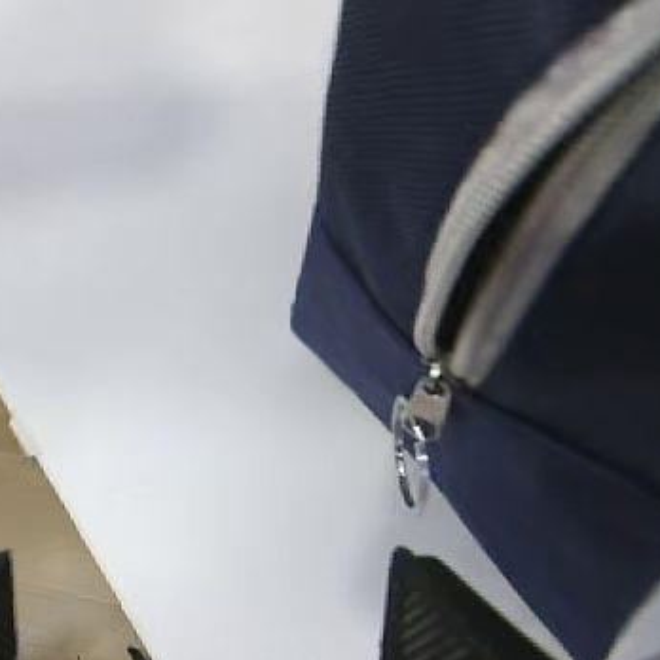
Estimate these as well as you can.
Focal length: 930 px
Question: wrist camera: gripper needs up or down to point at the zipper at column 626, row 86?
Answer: up

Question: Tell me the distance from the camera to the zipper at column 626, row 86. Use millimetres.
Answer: 128 millimeters

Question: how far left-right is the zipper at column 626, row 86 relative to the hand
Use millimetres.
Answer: right by 60 millimeters

